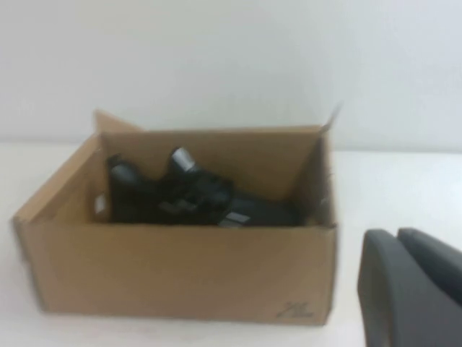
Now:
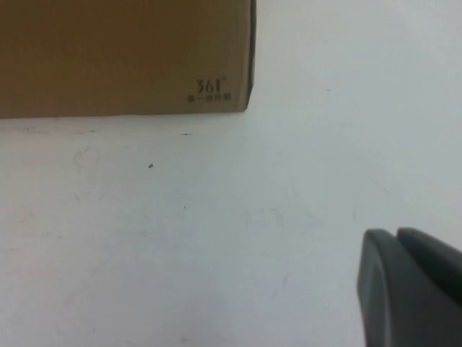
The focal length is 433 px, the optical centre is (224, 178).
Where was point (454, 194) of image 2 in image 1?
out of view
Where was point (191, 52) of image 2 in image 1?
[282, 285]
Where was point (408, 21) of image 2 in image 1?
out of view
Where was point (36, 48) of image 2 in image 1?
[164, 275]
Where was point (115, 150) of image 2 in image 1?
out of view
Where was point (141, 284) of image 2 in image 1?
out of view
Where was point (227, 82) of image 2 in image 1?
[311, 306]
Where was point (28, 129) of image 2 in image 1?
[147, 329]
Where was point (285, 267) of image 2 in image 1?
out of view
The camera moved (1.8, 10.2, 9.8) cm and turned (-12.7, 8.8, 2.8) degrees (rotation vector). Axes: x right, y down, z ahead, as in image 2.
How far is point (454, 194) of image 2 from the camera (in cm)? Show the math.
Same point in image 1: out of view, so can't triangulate
Depth ≈ 31.0 cm
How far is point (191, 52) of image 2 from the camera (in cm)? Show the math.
Same point in image 1: (282, 285)
Lens distortion: small
With the camera's turn undone = (282, 285) rotated by (12.7, -8.8, -2.8) degrees = (217, 185)
Shift in y = 185 − 52 = 133 px
Pixels from centre = 185 − 178 = 7 px
Depth = (focal length × move down − pixels from centre × move ahead) / shift = (433 × 10.2 − 7 × 9.8) / 133 = (4416.6 − 68.6) / 133 = 4348 / 133 = 32.7 cm
